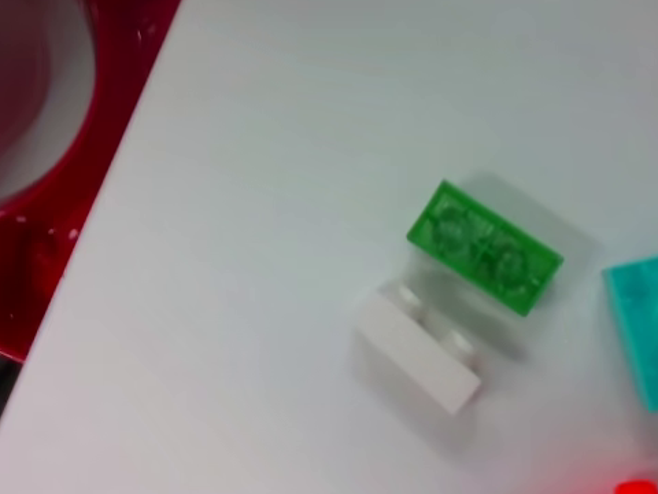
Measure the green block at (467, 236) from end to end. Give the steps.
Real span ≈ 3.1 cm
Opposite edges: (426, 209), (543, 287)
Span in pixels = √((543 - 426)² + (287 - 209)²) = 141 px
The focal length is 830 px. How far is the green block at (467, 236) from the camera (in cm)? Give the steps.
Distance from the camera = focal length × real span / span in pixels = 830 × 3.1 / 141 = 18.2 cm
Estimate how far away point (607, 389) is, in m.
0.185
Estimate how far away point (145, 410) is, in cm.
18.9
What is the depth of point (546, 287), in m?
0.188
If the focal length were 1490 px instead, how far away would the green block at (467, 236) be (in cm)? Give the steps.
Distance from the camera = focal length × real span / span in pixels = 1490 × 3.1 / 141 = 32.8 cm
